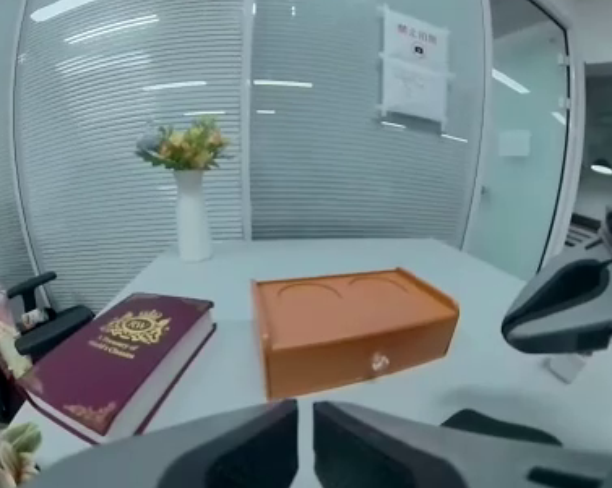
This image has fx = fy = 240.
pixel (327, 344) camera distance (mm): 221
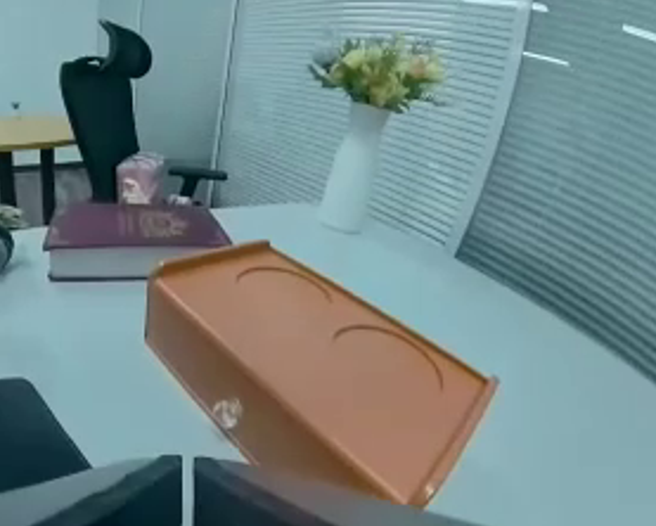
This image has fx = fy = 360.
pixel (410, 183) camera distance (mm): 1003
